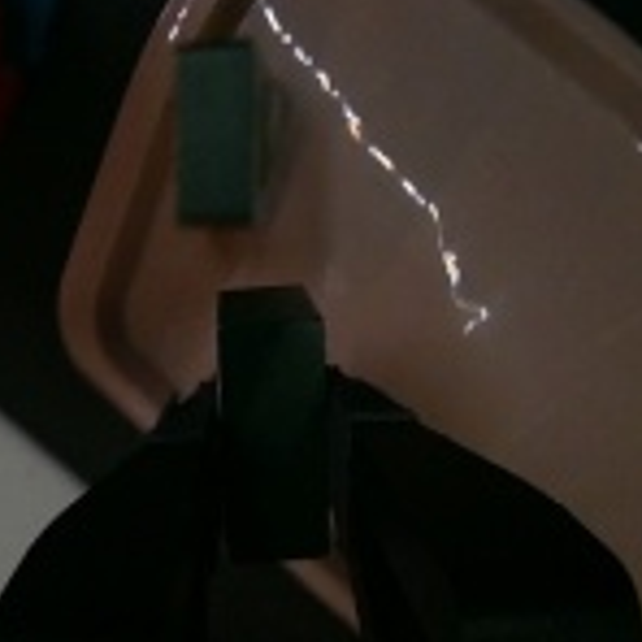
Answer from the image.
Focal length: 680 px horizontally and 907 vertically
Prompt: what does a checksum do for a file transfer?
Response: It lets the receiver check whether the data got corrupted on the way.

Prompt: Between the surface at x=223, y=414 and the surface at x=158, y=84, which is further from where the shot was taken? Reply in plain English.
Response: Comparing the surface at x=158, y=84 with the surface at x=223, y=414, the object at greater depth is the surface at x=158, y=84.

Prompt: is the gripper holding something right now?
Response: Yes, it has a dark block between its jaws.

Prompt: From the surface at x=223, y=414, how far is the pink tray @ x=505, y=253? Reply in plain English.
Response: The direct distance between the surface at x=223, y=414 and the pink tray @ x=505, y=253 works out to 0.106 meters.

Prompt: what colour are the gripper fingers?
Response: Black

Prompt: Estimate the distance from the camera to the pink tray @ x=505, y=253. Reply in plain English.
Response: The camera is separated from the pink tray @ x=505, y=253 by 0.198 meters.

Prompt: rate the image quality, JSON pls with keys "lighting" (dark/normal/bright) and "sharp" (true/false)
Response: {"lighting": "dark", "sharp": false}

